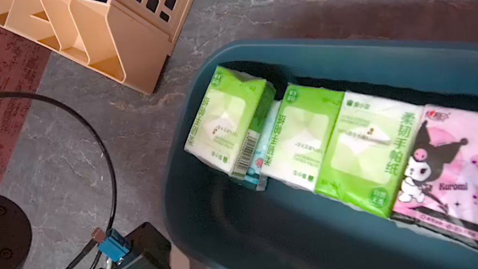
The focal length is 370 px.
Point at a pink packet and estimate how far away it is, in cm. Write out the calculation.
Pixel: (458, 169)
Edge pixels: (439, 234), (476, 113)
Span in pixels = √((476 − 439)² + (234 − 113)²) = 127 px
Actual span ≈ 7.0 cm
Distance = focal length × actual span ÷ span in pixels = 370 × 7.0 ÷ 127 = 20.4 cm
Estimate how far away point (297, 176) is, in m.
0.280
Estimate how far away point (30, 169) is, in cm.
59.2
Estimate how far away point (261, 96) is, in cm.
28.4
